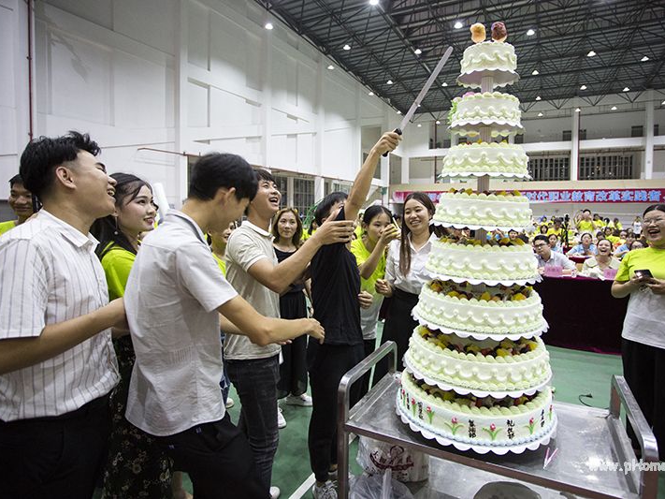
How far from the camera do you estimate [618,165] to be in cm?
1900

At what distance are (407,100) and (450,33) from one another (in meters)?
6.99

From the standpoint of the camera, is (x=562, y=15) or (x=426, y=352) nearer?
(x=426, y=352)

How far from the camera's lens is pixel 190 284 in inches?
45.2

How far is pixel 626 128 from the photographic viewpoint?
18715mm

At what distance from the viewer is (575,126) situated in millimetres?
18610

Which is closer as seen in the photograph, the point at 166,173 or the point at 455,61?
the point at 166,173

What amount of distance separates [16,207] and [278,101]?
938 centimetres

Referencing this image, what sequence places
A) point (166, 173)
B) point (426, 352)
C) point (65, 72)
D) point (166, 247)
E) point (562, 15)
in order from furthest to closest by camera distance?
point (562, 15) → point (166, 173) → point (65, 72) → point (426, 352) → point (166, 247)

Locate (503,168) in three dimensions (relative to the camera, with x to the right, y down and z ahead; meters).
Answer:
(0.68, -0.32, 1.53)

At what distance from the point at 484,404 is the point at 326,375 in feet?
2.59

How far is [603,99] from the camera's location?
61.4ft

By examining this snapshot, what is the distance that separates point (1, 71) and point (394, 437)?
591cm

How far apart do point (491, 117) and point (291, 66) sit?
1135 centimetres

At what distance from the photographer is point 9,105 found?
4.88m

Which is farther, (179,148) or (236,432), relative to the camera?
(179,148)

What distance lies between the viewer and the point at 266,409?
5.76ft

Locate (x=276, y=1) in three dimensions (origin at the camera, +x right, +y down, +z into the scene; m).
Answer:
(-1.42, -6.33, 10.09)

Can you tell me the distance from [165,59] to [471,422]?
872 cm

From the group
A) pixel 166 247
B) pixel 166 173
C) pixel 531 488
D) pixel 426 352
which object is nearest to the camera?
pixel 166 247

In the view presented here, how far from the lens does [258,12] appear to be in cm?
1016

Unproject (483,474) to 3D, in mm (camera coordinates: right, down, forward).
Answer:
(815, 1212, 2090)

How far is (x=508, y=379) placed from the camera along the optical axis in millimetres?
1405
